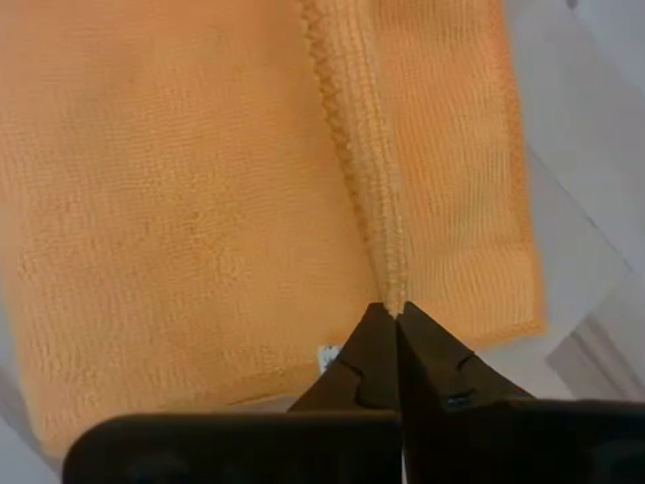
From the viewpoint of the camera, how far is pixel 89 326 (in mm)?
124

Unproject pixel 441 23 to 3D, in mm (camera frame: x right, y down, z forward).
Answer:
(38, -69, 135)

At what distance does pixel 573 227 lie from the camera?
142 millimetres

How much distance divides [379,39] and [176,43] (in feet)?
0.20

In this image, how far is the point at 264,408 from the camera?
4.96 inches

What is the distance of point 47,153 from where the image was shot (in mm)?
126

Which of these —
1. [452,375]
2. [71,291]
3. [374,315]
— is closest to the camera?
[452,375]

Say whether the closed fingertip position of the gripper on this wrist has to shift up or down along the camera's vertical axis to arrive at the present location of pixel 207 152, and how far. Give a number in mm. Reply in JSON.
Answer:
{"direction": "up", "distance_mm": 45}

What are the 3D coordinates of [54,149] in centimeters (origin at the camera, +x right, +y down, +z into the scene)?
(-7.6, -2.6, 12.6)

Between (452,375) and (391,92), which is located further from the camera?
(391,92)

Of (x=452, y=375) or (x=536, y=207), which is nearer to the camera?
(x=452, y=375)

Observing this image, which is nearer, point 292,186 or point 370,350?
point 370,350

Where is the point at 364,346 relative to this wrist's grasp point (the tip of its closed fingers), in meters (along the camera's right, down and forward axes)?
(-0.007, 0.000, -0.029)

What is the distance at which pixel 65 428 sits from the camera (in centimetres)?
12.3

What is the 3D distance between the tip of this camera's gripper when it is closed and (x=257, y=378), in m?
0.04

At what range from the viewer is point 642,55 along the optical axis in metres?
0.15

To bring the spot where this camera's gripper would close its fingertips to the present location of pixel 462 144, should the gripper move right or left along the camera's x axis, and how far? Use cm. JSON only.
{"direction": "right", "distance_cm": 2.9}

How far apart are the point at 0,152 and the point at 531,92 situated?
6.43 inches

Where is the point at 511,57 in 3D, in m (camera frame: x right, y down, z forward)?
(0.063, -0.062, 0.142)

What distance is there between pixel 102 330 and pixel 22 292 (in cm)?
2.4

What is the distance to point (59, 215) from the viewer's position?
12.5 centimetres

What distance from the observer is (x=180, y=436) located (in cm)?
3.5

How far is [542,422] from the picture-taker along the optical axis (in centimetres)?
3.7

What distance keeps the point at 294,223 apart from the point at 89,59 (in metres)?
0.08

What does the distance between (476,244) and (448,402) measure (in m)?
0.08

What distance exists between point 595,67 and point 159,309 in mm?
162

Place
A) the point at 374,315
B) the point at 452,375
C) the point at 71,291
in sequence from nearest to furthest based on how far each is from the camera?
the point at 452,375 < the point at 374,315 < the point at 71,291
